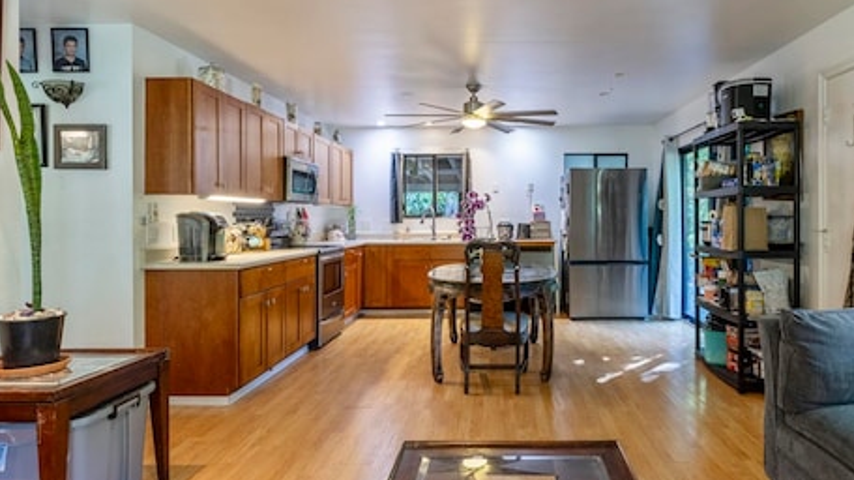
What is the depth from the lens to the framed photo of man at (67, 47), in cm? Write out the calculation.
Edge pixels: (70, 27), (70, 73)
Real size parallel to the image plane: about 28.0 cm
Apparent size = 73 - 27 = 46 px
Focal length: about 530 px
Distance from the camera = focal length * real size / apparent size = 530 * 28.0 / 46 = 322.6 cm
